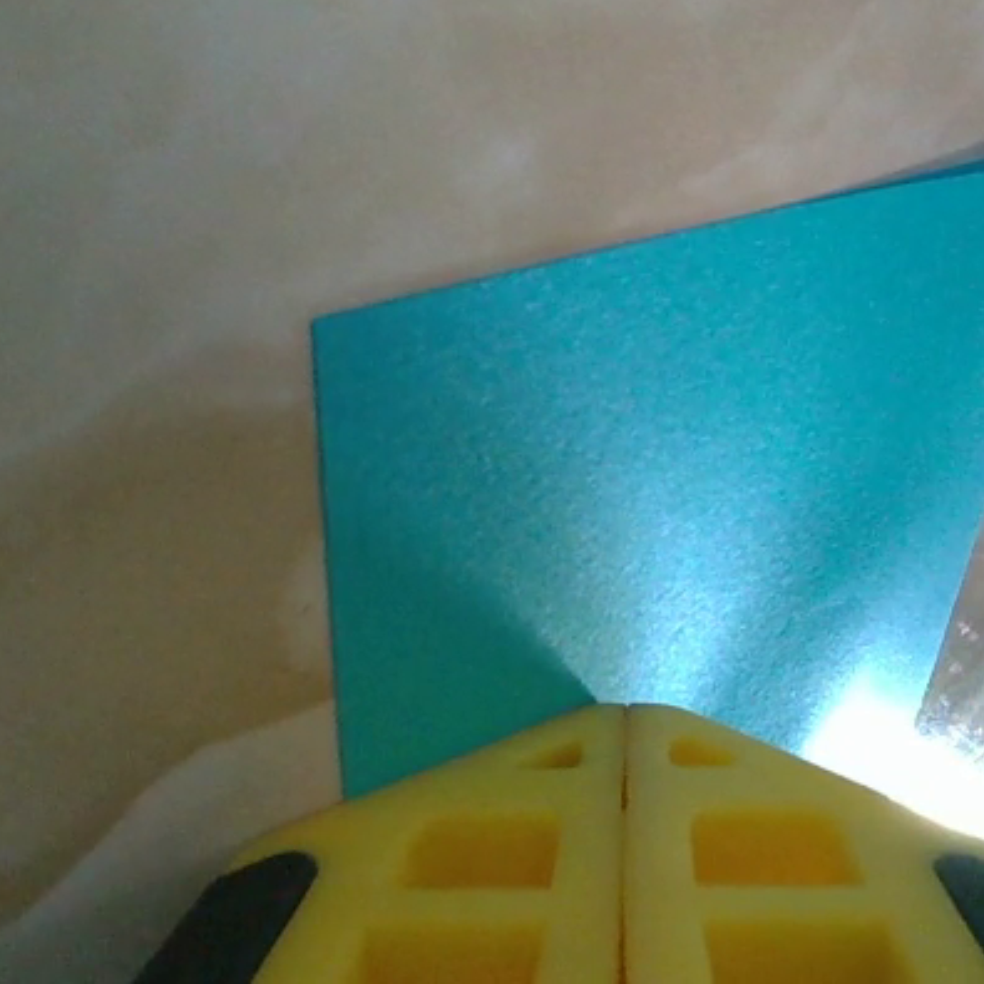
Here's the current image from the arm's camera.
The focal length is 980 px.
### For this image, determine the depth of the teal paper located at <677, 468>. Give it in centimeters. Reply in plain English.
Roughly 8.3 cm from the viewpoint.

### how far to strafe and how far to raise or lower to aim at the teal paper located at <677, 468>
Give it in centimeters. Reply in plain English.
Roughly 0.4 cm to the right and 3.0 cm up.

